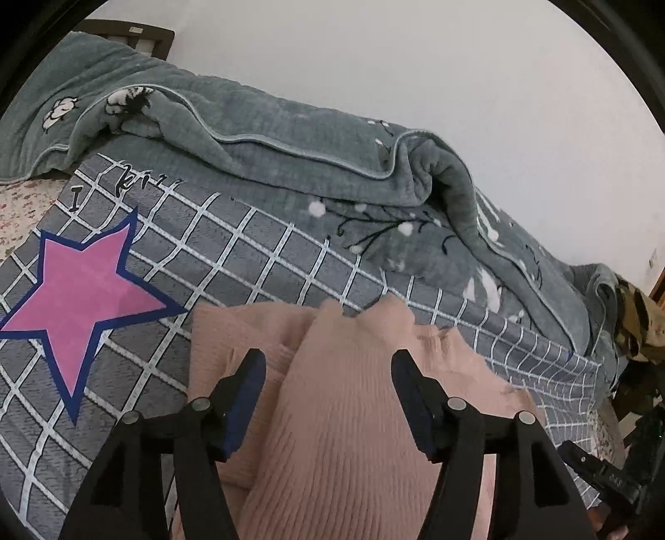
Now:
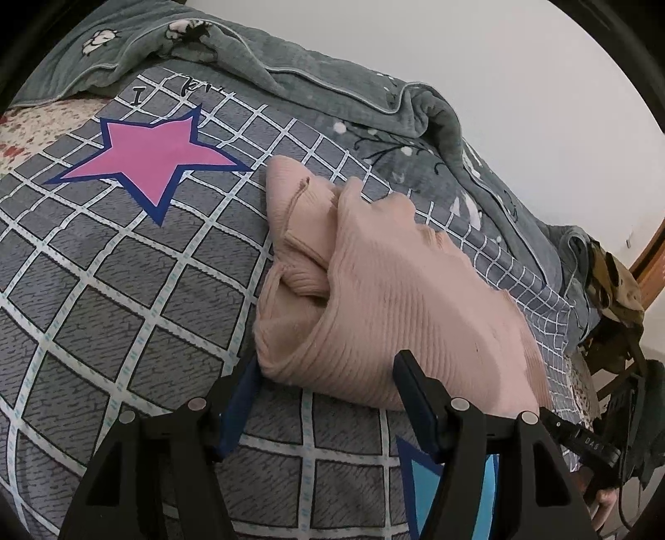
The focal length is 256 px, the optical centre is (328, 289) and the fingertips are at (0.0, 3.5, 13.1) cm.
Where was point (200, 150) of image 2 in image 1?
[124, 288]
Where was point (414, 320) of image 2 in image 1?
out of view
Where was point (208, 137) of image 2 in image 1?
[139, 261]
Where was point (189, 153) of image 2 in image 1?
[111, 297]
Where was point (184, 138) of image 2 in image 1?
[110, 268]
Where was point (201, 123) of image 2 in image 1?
[138, 234]
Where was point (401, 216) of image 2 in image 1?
[394, 333]
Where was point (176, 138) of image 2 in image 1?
[102, 269]
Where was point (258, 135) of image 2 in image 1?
[205, 242]
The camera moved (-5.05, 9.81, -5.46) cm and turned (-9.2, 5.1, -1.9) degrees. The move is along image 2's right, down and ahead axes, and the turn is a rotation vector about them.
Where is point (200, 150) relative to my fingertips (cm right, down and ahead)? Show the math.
Same point in image 1: (124, 288)
Lens distortion: too large to triangulate
Estimated depth ~ 18.9 cm
Right of the camera ~ -11.8 cm
Down from the camera ~ -12.8 cm
Offset = (right, down, depth) - fingertips = (-11.8, -12.8, 18.9) - (0.0, 3.5, 13.1) = (-11.8, -16.3, 5.8) cm
Is that point where the fingertips would close? no
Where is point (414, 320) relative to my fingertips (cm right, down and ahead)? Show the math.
Same point in image 1: out of view, so can't triangulate
Estimated depth ~ 13.6 cm
Right of the camera = (x - centre x) * depth / focal length = (414 - 328) * 13.6 / 256 = 4.6 cm
Down from the camera = (y - centre y) * depth / focal length = (320 - 289) * 13.6 / 256 = 1.6 cm
Offset = (right, down, depth) - fingertips = (4.6, 1.6, 13.6) - (0.0, 3.5, 13.1) = (4.6, -1.9, 0.5) cm
Is that point where the fingertips would close? maybe
